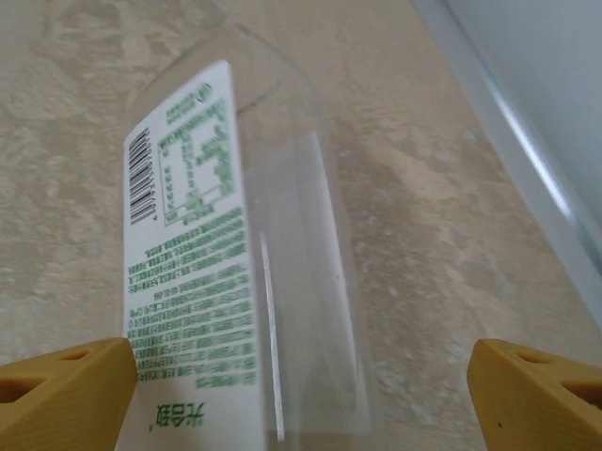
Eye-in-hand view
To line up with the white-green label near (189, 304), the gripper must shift left.
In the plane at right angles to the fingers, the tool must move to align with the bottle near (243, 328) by 1.2 cm to the left and 1.7 cm up.
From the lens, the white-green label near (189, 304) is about 8.8 cm away.
